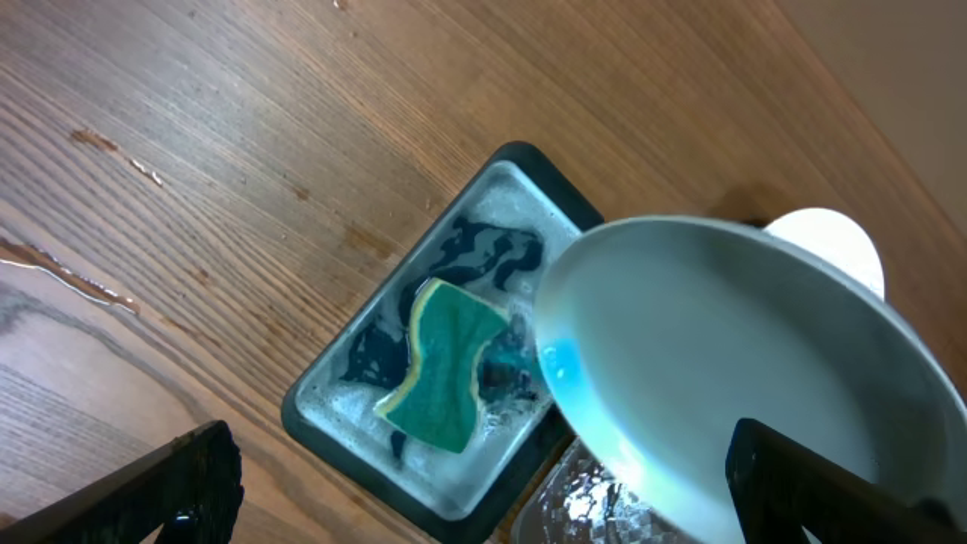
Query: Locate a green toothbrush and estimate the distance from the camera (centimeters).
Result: I can't spot any green toothbrush.
Query: Find the green sponge. Give the pixel, then the depth in centimeters.
Result: column 446, row 363, 38.5 cm
